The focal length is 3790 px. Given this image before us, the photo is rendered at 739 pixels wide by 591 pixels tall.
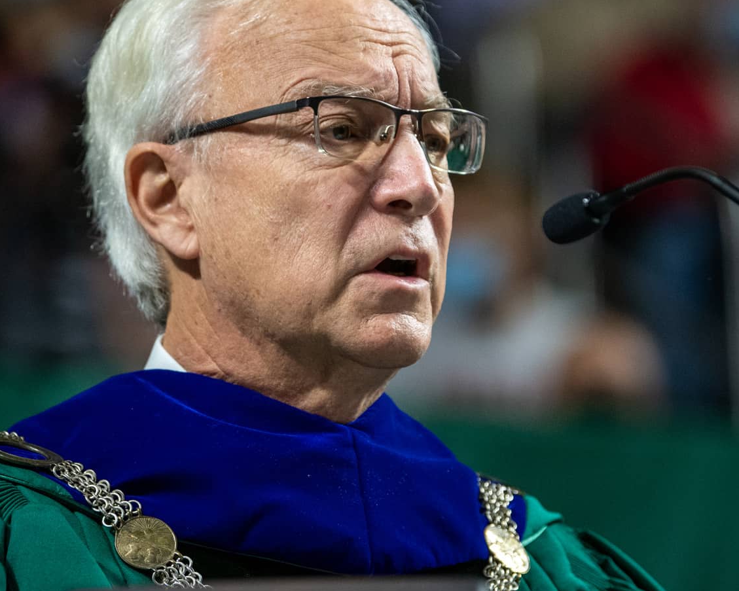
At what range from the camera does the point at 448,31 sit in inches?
615

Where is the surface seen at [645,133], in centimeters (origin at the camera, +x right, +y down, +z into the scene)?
(107, -63, 1472)

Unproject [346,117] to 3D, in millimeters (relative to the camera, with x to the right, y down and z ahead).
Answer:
(-36, -280, 5966)

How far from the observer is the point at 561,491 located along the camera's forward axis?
39.3ft

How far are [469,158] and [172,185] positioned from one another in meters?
0.54

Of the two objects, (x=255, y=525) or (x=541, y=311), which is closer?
(x=255, y=525)

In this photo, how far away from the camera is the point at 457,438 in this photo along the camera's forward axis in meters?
11.8

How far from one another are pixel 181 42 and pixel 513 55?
9.26 metres

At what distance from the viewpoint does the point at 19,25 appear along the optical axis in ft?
47.7

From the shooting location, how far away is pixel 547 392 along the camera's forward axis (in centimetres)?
1327

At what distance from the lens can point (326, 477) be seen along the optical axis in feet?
19.1

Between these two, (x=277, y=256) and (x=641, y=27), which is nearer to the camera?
(x=277, y=256)

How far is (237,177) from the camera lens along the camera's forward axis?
5985 millimetres

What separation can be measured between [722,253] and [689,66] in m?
1.89

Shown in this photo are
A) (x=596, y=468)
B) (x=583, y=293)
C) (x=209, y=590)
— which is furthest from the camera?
(x=583, y=293)

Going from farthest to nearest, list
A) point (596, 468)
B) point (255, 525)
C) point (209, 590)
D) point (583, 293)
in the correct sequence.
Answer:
point (583, 293), point (596, 468), point (255, 525), point (209, 590)

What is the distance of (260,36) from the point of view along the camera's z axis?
608cm

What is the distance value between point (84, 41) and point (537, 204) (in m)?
1.86

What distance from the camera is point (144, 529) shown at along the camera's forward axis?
5579 mm

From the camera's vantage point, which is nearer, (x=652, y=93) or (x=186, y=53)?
(x=186, y=53)

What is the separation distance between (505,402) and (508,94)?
2.26 meters

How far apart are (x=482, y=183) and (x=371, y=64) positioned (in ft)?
25.1

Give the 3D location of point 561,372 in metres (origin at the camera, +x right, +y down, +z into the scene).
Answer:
(0.67, 0.27, 13.18)
